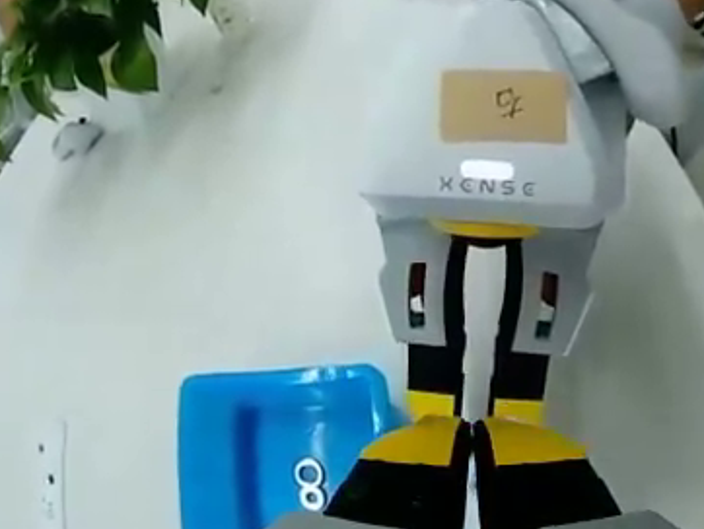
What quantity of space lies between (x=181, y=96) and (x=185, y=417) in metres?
0.464

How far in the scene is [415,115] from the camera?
0.258ft

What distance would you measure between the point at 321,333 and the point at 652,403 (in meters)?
0.213

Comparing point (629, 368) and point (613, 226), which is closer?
point (629, 368)

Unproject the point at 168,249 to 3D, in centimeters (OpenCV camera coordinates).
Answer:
(-17.4, -1.0, 35.7)

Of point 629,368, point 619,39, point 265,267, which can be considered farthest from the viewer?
point 265,267

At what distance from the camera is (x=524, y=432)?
0.312ft

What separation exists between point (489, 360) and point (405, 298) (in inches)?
3.99

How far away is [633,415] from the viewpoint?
18.5 cm

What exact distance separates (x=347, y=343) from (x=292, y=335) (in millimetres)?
40

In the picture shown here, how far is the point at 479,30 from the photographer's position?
0.240ft

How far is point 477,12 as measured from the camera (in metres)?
0.074

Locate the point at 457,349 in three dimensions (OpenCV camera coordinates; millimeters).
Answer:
(43, 35, 164)

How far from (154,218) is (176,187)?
4.0 cm

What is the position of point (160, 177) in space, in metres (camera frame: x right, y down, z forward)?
(-0.222, -0.089, 0.422)

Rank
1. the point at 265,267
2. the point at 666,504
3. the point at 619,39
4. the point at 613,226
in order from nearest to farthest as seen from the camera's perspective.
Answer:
the point at 619,39, the point at 666,504, the point at 613,226, the point at 265,267

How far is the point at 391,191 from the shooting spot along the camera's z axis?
8.4 cm

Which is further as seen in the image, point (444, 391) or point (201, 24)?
point (201, 24)

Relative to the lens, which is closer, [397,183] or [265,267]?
[397,183]

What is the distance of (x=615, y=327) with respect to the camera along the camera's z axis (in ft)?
0.704

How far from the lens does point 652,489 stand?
159mm

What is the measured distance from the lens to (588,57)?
0.066m
